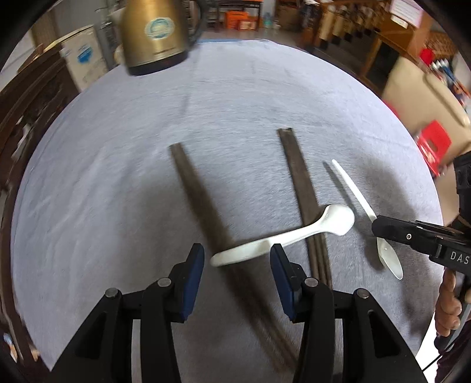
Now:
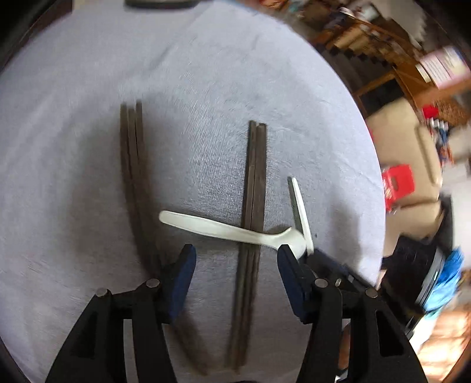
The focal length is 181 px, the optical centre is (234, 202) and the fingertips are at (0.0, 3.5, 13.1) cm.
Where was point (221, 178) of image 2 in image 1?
[271, 180]
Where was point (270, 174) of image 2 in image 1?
[310, 165]
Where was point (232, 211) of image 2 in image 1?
[288, 203]
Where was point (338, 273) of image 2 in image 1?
[406, 228]
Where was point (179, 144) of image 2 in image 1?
[227, 164]
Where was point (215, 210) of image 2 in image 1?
[274, 206]
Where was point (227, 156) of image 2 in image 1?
[270, 162]
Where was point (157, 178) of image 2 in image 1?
[218, 194]
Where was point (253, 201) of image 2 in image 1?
[304, 191]
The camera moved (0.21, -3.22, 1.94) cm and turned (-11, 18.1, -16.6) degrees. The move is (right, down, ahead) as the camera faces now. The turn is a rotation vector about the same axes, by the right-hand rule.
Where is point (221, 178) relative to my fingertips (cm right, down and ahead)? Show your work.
In image 1: (271, 180)
Lens distortion: small
Corrected for the turn = (271, 180) rotated by (11, -18.1, 16.6) degrees = (224, 148)
Shift in y = 148 - 178 = -30 px
Pixels from centre = 148 - 202 = -54 px
Depth = (focal length × move down - pixels from centre × move ahead) / shift = (181 × (-3.22) - (-54) × 1.94) / (-30) = (-582.82 - (-104.76)) / (-30) = -478.06 / (-30) = 15.9 cm
Right of the camera = (x - centre x) × depth / focal length = (221 - 234) × 15.9 / 181 = -1.1 cm
Down from the camera = (y - centre y) × depth / focal length = (178 - 202) × 15.9 / 181 = -2.1 cm
Offset = (right, down, depth) - fingertips = (-1.1, -2.1, 15.9) - (0.0, 3.5, 13.1) = (-1.1, -5.6, 2.8) cm
Between the fingers? no
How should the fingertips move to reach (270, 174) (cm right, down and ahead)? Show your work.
In image 1: (310, 165)
Lens distortion: small
Corrected for the turn = (310, 165) rotated by (11, -18.1, 16.6) degrees = (263, 147)
Shift in y = 147 - 174 = -27 px
Pixels from centre = 147 - 202 = -55 px
Depth = (focal length × move down - pixels from centre × move ahead) / shift = (181 × (-3.22) - (-55) × 1.94) / (-27) = (-582.82 - (-106.7)) / (-27) = -476.12 / (-27) = 17.6 cm
Right of the camera = (x - centre x) × depth / focal length = (270 - 234) × 17.6 / 181 = 3.5 cm
Down from the camera = (y - centre y) × depth / focal length = (174 - 202) × 17.6 / 181 = -2.7 cm
Offset = (right, down, depth) - fingertips = (3.5, -2.7, 17.6) - (0.0, 3.5, 13.1) = (3.5, -6.2, 4.5) cm
Between the fingers? no
